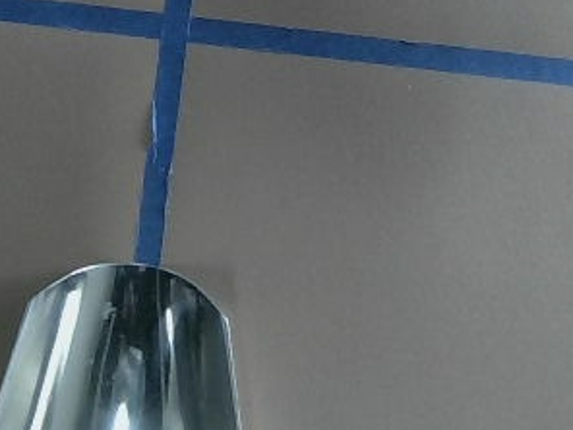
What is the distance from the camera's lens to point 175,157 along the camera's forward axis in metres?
0.334

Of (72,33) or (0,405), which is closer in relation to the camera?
(0,405)

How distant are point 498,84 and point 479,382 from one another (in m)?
0.113

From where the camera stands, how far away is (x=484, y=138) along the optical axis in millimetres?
343

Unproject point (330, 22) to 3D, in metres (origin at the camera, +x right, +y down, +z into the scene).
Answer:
(0.017, -0.073, 0.336)

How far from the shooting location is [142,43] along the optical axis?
33.1 centimetres

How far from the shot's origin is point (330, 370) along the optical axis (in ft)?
1.124

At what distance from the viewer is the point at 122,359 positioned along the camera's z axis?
0.319 metres

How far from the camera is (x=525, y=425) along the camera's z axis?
0.350 metres

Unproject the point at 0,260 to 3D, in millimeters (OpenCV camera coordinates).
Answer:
(-106, 17, 331)

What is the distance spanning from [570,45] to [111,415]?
218 mm

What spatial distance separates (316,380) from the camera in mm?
342

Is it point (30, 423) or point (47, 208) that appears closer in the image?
point (30, 423)

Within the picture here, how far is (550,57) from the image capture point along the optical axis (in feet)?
1.127

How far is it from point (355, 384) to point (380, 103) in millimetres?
106

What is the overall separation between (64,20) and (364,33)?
0.372ft

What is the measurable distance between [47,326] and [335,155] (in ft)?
0.401

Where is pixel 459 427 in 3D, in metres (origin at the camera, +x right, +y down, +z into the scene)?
(0.065, 0.079, 0.348)

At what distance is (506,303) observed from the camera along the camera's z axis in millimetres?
347
